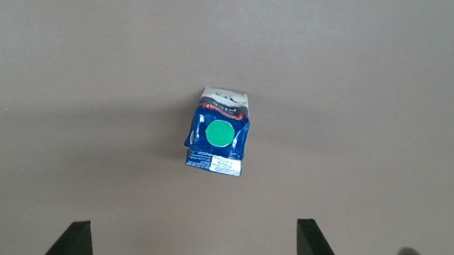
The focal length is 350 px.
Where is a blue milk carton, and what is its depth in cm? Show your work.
Position in the image: (213, 142)
Endpoints: (191, 125), (246, 135)
Span in the image = sqrt((246 - 191)^2 + (135 - 125)^2) = 56 px
True span: about 7.0 cm
Depth = focal length * true span / span in the image = 350 * 7.0 / 56 = 43.8 cm
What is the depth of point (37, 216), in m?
0.65
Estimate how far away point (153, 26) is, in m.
0.61
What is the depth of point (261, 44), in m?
0.61
